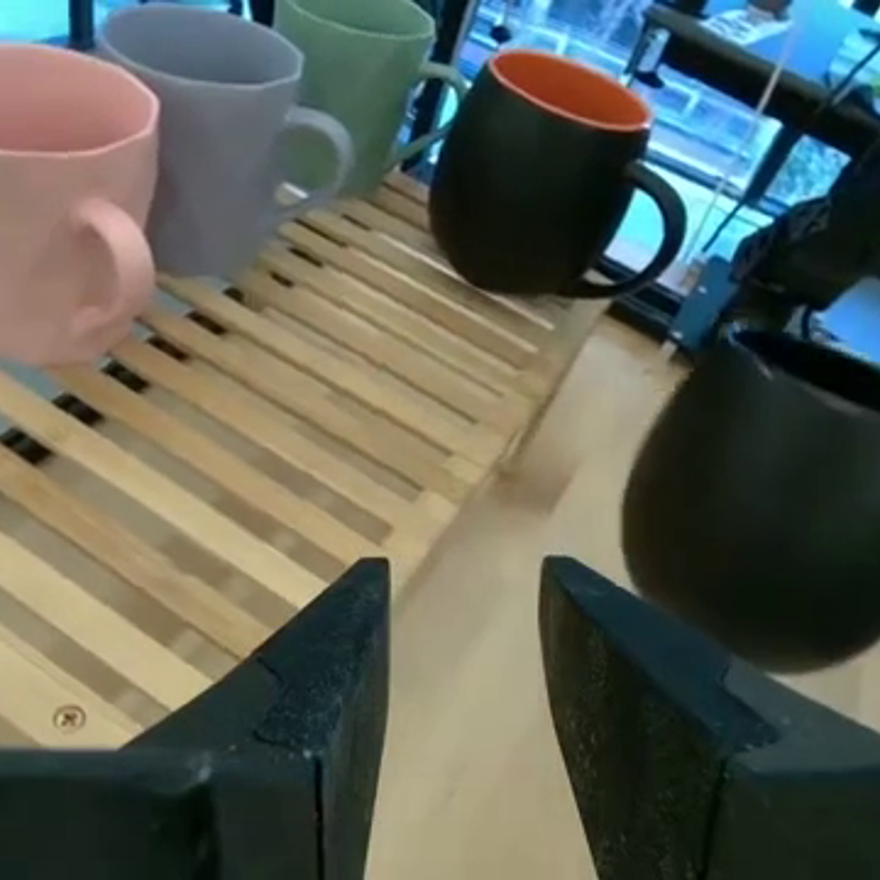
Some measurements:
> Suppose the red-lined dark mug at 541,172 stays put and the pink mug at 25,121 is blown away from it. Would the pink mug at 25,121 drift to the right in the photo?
no
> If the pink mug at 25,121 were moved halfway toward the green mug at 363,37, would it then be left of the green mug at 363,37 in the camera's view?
yes
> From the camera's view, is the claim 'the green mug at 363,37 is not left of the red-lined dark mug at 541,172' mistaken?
yes
